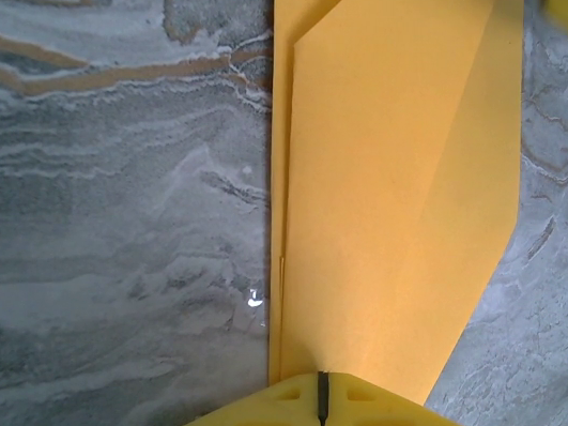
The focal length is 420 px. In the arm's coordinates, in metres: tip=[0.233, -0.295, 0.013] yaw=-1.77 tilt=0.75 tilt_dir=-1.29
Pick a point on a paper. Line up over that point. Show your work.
Paper: pixel (397, 166)
Where the gripper would land: (312, 394)
Error right in the image ≈ 0.023 m
Error up in the image ≈ 0.052 m
Image right, in the arm's axes = (cos(yaw), sin(yaw)) = (cos(-1.77), sin(-1.77)) = (-0.198, -0.980)
Image up, in the arm's axes = (-sin(yaw), cos(yaw)) = (0.980, -0.198)
Move = error right * image right + error up * image up = 0.023 * (-0.198, -0.980) + 0.052 * (0.980, -0.198) = (0.046, -0.033) m
New position = tip + move = (0.233, -0.295) + (0.046, -0.033) = (0.279, -0.328) m
Length of the move = sqrt(0.046^2 + (-0.033)^2) = 0.057 m
Lined up before moving (within 0.02 m)? 0.057 >= 0.02, so no
